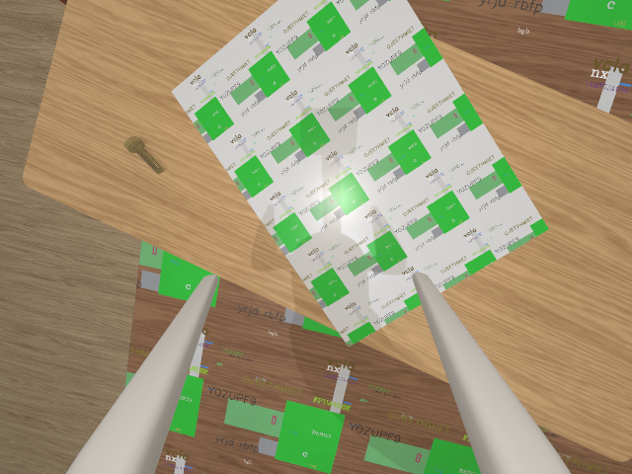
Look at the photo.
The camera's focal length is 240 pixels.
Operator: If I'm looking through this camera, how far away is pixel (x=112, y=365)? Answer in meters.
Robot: approximately 1.300 meters
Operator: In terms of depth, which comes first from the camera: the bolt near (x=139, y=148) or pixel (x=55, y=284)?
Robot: the bolt near (x=139, y=148)
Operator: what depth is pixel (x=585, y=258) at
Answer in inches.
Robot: approximately 8.2 inches
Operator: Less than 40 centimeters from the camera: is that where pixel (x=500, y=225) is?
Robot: yes
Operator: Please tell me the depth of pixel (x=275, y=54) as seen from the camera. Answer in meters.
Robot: approximately 0.210 meters
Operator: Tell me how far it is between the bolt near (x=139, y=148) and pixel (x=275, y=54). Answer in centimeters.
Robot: approximately 15.0 centimeters
